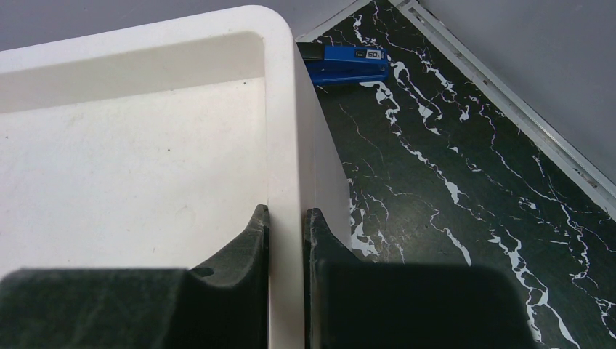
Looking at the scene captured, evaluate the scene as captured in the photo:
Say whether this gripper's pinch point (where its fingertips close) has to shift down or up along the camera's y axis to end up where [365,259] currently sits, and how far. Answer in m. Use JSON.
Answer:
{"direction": "down", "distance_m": 0.080}

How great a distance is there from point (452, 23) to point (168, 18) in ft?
1.262

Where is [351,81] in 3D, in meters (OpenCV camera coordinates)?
(0.061, -0.135, 0.439)

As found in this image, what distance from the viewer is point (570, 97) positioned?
0.358m

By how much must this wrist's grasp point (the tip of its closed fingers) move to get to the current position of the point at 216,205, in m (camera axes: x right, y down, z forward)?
(-0.045, -0.002, 0.029)

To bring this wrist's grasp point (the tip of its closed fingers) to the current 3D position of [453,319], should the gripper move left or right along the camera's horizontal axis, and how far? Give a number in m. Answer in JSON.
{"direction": "right", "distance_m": 0.022}

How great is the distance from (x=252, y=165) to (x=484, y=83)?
1.214 feet

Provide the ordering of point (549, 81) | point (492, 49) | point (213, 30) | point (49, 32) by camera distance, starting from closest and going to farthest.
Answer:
1. point (213, 30)
2. point (49, 32)
3. point (549, 81)
4. point (492, 49)

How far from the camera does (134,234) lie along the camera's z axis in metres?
0.183

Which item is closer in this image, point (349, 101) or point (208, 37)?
point (208, 37)

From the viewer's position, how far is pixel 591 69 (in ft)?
1.042

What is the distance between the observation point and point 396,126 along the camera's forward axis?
0.416 meters

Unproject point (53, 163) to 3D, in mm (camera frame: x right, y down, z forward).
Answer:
(-168, -9, 205)

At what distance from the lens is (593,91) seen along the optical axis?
330mm

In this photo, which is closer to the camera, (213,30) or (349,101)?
(213,30)

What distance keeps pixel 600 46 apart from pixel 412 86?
187 millimetres

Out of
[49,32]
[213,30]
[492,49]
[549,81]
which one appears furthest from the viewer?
[492,49]

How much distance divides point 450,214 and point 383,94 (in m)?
0.180

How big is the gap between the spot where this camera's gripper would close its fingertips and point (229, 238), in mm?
45

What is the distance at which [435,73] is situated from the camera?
42.5 cm

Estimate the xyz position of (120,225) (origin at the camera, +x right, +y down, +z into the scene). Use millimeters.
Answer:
(-112, 28, 186)

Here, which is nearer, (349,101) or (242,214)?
(242,214)

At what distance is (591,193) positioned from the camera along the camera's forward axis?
34.8cm

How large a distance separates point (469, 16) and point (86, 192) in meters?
0.480

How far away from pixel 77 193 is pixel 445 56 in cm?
44.4

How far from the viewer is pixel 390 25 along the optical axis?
0.460 metres

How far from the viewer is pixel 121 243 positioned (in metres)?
0.183
